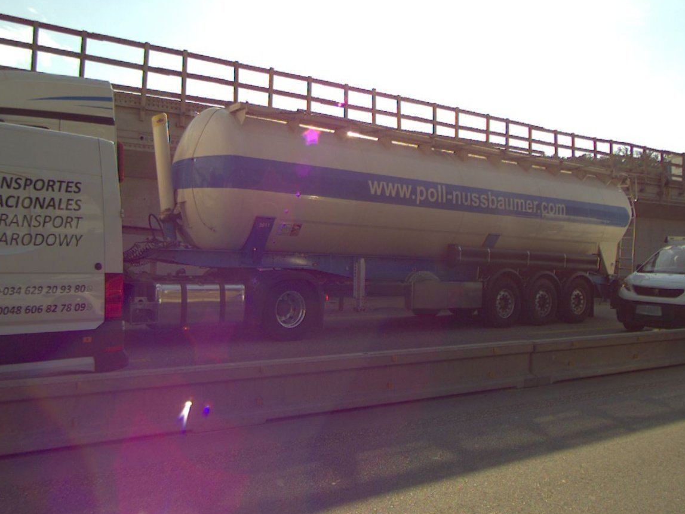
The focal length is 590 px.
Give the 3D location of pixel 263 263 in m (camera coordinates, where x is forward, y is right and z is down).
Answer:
(10.02, -1.38, 0.10)

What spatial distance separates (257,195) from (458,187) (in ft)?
15.1

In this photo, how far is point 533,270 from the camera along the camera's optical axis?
1401 centimetres

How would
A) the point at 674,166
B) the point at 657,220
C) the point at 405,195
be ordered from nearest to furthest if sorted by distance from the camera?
the point at 405,195, the point at 657,220, the point at 674,166

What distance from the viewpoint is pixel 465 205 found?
40.5ft

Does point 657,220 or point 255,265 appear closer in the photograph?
point 255,265

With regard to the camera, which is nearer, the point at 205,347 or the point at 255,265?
the point at 205,347

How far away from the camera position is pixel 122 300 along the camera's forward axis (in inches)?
210

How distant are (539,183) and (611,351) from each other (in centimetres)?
622

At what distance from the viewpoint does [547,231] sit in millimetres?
14203

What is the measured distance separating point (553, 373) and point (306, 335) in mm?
3965

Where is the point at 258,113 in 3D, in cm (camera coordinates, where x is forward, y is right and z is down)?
(959, -139, -228)

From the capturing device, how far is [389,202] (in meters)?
11.1

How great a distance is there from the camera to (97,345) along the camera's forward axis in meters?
5.26

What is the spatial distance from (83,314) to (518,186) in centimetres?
1049

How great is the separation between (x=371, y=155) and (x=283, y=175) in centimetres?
203

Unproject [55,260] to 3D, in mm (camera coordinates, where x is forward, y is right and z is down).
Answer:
(4937, -2539, 31)

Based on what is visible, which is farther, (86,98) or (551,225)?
(551,225)

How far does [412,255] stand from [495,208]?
6.99ft

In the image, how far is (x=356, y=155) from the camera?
35.2 feet

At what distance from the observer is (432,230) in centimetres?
1206

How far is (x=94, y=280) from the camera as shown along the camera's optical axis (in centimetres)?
515

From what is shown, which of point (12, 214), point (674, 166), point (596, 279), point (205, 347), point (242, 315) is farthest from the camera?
point (674, 166)
